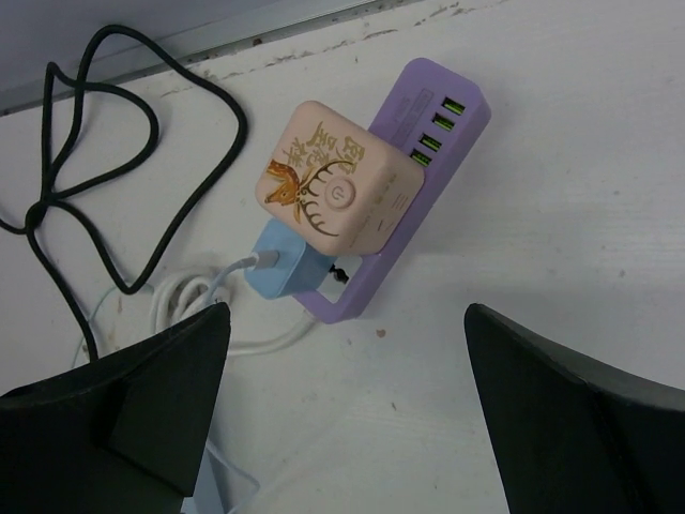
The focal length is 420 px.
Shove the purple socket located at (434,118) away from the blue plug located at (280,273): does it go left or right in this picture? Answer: right
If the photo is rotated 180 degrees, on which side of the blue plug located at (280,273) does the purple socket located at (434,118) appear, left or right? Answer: left
